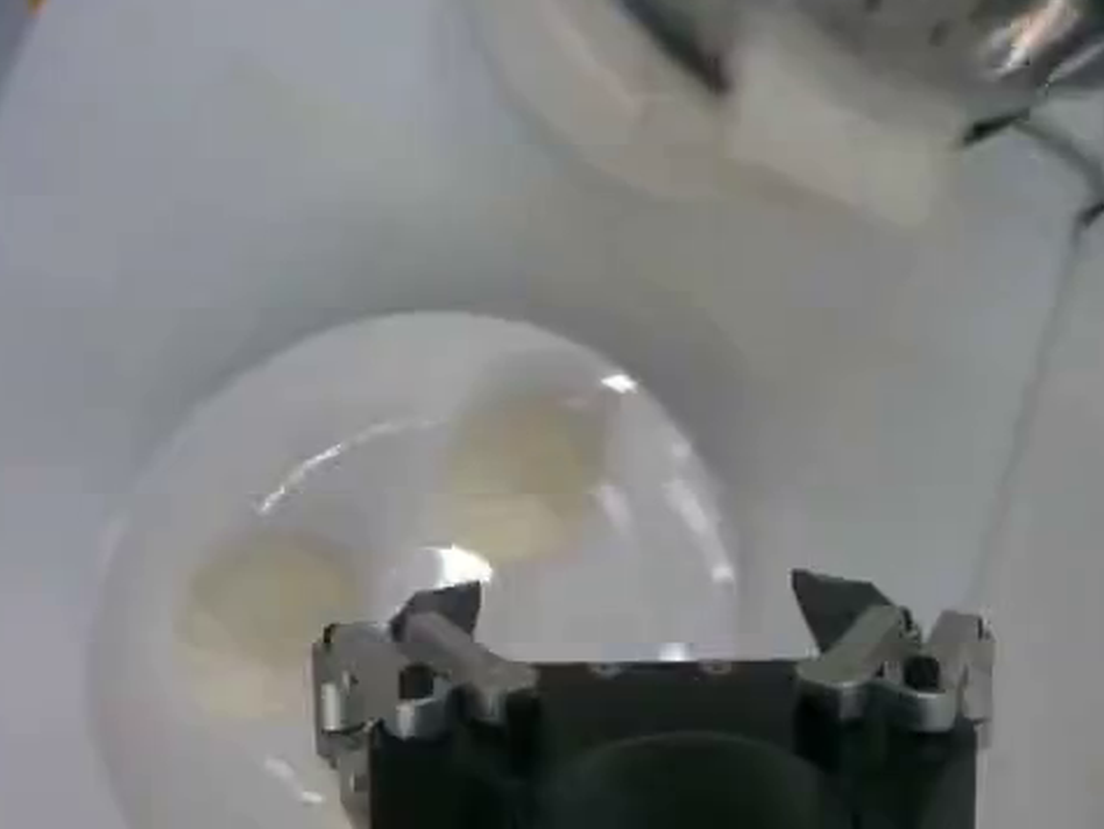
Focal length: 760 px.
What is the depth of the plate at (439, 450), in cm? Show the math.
True size ≈ 29.2 cm
Edge pixels: (88, 688), (678, 426)
Size in the image = sqrt((678 - 88)^2 + (688 - 426)^2) = 646 px
Distance = focal length * true size / size in the image = 760 * 29.2 / 646 = 34.4 cm
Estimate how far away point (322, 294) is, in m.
0.368
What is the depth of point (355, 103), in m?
0.371
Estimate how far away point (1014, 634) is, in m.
0.468
